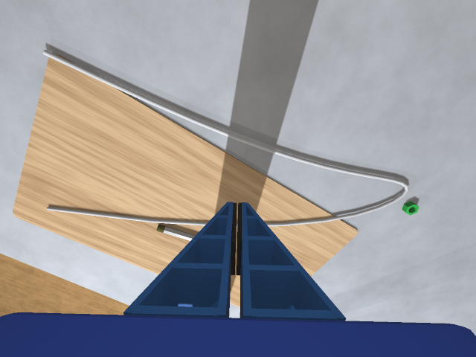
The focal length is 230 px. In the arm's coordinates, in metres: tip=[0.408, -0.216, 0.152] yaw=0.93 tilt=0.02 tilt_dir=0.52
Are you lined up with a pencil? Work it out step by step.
Pencil: at (175, 232)
Going straight down, the gripper lands at: (236, 123)
Gap right in the picture ~ -0.087 m
Gap up in the picture ~ -0.158 m
Picture right, in the arm's axes = (cos(yaw), sin(yaw)) = (cos(0.93), sin(0.93)) = (0.598, 0.802)
Picture up, in the arm's axes = (-sin(yaw), cos(yaw)) = (-0.802, 0.598)
Move = gap right * picture right + gap up * picture up = -0.087 * (0.598, 0.802) + (-0.158) * (-0.802, 0.598) = (0.075, -0.164) m
New position = tip + move = (0.408, -0.216) + (0.075, -0.164) = (0.483, -0.380) m
Distance to move = sqrt(0.075**2 + (-0.164)**2) = 0.180 m
Lined up (within 0.02 m)? 0.180 >= 0.02, so no
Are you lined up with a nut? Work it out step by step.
Nut: at (408, 209)
Going straight down, the gripper lands at: (236, 123)
Gap right in the picture ~ 0.240 m
Gap up in the picture ~ -0.113 m
Picture right, in the arm's axes = (cos(yaw), sin(yaw)) = (cos(0.93), sin(0.93)) = (0.598, 0.802)
Picture up, in the arm's axes = (-sin(yaw), cos(yaw)) = (-0.802, 0.598)
Move = gap right * picture right + gap up * picture up = 0.240 * (0.598, 0.802) + (-0.113) * (-0.802, 0.598) = (0.234, 0.125) m
New position = tip + move = (0.408, -0.216) + (0.234, 0.125) = (0.642, -0.091) m
Distance to move = sqrt(0.234**2 + 0.125**2) = 0.265 m
Lined up (within 0.02 m)? 0.265 >= 0.02, so no
